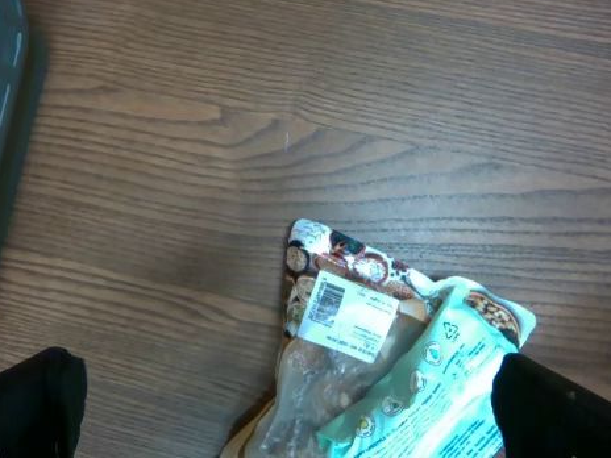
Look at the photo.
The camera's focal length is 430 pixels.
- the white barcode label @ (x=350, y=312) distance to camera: 240 millimetres.
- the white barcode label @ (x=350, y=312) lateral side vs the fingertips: Right.
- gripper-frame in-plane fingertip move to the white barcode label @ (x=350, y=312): Right by 38 millimetres; down by 79 millimetres.
